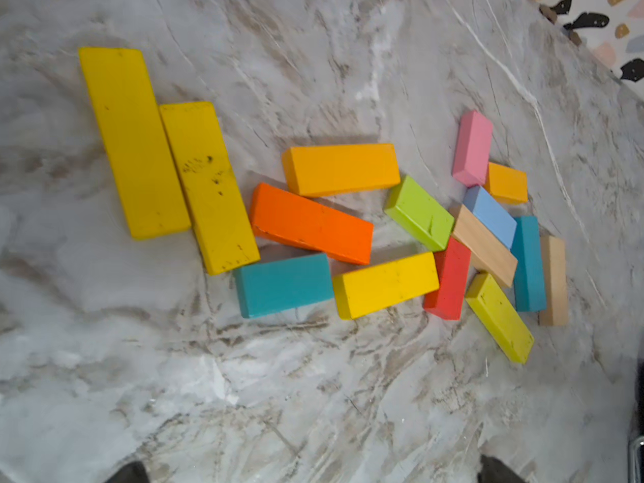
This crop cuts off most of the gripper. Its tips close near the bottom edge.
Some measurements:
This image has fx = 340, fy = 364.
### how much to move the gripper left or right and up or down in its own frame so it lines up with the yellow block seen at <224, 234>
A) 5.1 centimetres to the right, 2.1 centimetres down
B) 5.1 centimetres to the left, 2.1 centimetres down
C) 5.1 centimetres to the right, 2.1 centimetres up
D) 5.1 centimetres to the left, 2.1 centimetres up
D) 5.1 centimetres to the left, 2.1 centimetres up

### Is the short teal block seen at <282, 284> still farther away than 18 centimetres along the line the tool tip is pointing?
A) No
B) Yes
A) No

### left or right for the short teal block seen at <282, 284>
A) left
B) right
A) left

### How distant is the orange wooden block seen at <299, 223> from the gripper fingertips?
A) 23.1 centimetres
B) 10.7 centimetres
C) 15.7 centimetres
C) 15.7 centimetres

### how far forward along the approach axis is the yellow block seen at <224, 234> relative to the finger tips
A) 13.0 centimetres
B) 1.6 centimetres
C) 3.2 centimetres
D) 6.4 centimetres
A) 13.0 centimetres

